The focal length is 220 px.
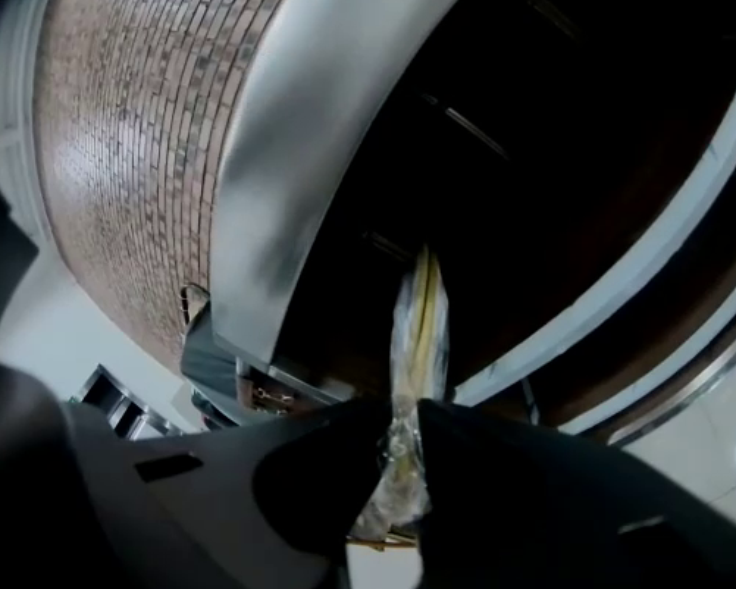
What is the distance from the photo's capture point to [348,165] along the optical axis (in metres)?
0.102

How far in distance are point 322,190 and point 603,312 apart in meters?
0.253

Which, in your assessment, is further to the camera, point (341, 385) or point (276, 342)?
point (341, 385)

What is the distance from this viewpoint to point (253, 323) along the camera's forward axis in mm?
196

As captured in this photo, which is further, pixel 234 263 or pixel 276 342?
pixel 276 342

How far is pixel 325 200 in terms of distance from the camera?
11.2 cm

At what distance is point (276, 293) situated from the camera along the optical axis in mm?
163

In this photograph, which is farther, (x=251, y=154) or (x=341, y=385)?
(x=341, y=385)

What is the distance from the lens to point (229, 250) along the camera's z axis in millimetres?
151

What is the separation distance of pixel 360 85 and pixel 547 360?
0.277 meters

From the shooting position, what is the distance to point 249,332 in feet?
0.681

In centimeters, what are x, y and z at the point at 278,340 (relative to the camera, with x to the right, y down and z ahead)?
(-8.7, 4.4, 21.0)

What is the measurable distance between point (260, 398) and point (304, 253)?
0.320 meters

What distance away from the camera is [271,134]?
9.7 cm

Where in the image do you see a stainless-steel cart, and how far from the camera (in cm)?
[287,159], 10.3 cm

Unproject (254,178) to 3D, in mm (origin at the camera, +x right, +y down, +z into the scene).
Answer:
(-67, -65, 114)

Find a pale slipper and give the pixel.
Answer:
(416, 326)

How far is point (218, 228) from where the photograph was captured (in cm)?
14.3
